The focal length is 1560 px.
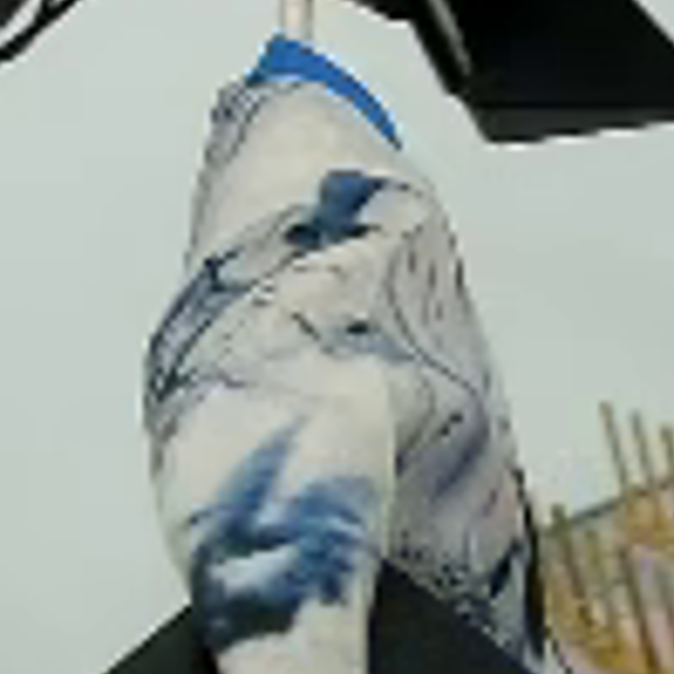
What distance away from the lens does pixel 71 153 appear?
1.03 meters

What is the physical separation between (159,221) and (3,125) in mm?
121

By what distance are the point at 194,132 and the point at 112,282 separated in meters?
0.12

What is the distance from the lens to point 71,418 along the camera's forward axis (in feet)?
3.52

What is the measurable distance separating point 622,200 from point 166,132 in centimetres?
34.8

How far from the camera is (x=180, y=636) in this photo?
13.3 centimetres

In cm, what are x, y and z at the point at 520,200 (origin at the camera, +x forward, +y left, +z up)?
(114.4, -13.3, 9.9)

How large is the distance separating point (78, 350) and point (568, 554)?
1.250ft

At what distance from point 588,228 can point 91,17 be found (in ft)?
1.30

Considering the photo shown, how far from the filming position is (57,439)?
1.07 meters

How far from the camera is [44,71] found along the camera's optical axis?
1012 millimetres

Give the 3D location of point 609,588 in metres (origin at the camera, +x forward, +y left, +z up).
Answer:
(1.043, -0.183, -0.169)

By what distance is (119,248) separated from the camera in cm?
105.4

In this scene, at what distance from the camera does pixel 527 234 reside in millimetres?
1153

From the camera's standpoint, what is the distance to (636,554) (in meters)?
1.08

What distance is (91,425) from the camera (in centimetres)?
108.0

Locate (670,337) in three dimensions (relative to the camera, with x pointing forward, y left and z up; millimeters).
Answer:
(1214, -258, 0)
